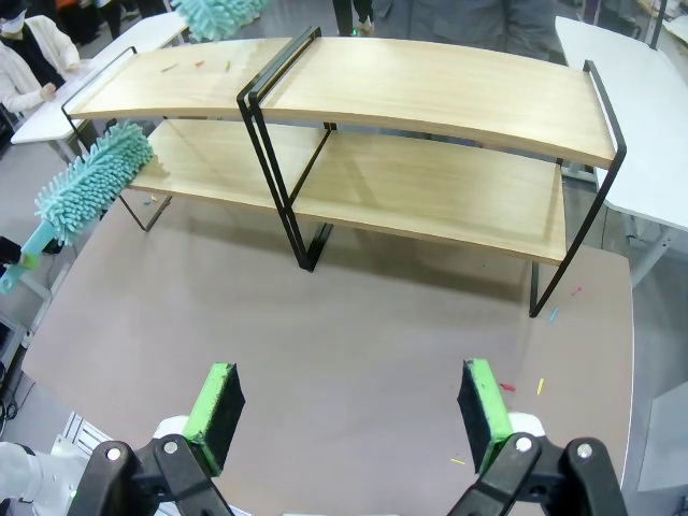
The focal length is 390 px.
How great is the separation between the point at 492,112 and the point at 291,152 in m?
0.369

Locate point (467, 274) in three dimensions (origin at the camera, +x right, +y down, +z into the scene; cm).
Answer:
(21.2, 1.6, 65.0)

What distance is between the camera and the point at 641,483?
95.2 centimetres

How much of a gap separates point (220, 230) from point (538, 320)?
62.6 cm

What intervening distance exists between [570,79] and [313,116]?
0.327 m

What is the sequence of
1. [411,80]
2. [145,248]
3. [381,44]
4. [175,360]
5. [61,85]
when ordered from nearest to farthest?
[411,80] < [381,44] < [175,360] < [145,248] < [61,85]

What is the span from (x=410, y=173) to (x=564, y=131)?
26.6 cm

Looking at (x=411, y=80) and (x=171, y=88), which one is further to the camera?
(x=171, y=88)

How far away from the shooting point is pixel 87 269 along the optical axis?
2.531 ft

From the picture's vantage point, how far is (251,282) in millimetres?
696

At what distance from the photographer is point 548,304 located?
1.953ft

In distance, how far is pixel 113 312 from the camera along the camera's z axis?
0.698 meters

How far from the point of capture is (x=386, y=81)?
0.410 metres

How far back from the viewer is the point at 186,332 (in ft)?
2.151

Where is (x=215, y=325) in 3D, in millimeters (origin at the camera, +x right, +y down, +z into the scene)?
(-228, 106, 658)

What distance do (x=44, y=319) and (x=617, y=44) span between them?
2.053 m

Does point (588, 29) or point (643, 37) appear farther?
point (643, 37)

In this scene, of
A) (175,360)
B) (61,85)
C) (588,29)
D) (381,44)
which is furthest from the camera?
(61,85)

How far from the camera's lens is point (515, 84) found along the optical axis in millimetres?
389

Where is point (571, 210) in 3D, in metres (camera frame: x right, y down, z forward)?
(1.038, -0.253, 1.561)

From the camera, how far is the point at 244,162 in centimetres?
63.9

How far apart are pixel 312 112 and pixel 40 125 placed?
170.7 centimetres
